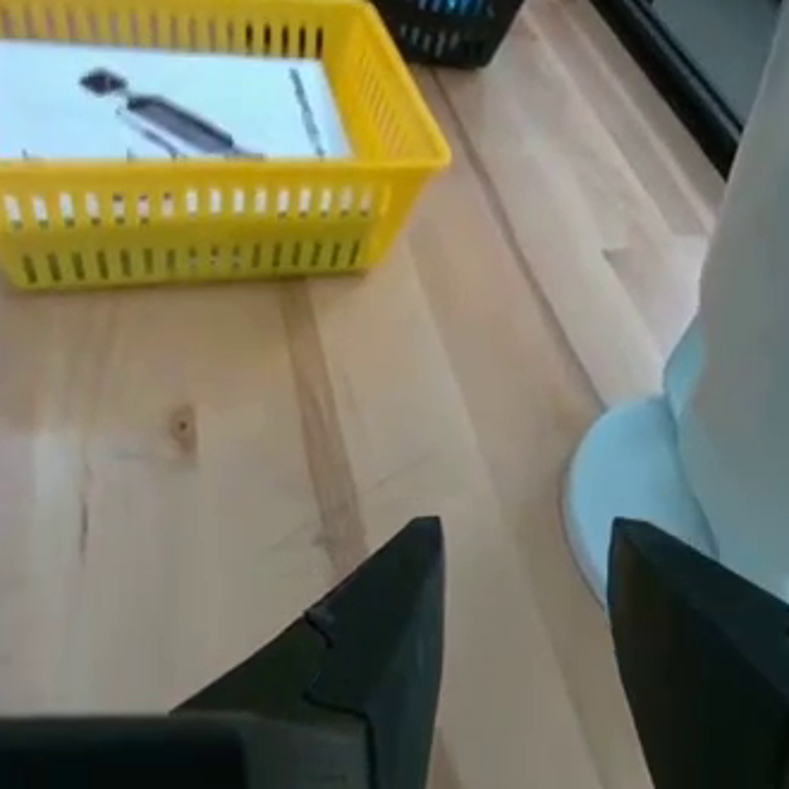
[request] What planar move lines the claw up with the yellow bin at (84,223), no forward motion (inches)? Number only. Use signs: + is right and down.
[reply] -4.9, -1.2
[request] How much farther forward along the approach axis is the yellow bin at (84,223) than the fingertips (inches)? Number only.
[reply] 5.6
